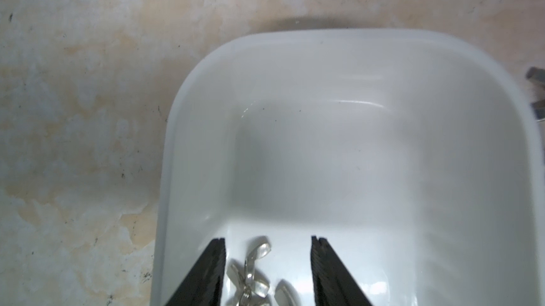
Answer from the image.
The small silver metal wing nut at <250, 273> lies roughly 8 centimetres from the fingertips.
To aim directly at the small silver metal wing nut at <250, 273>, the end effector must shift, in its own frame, down.
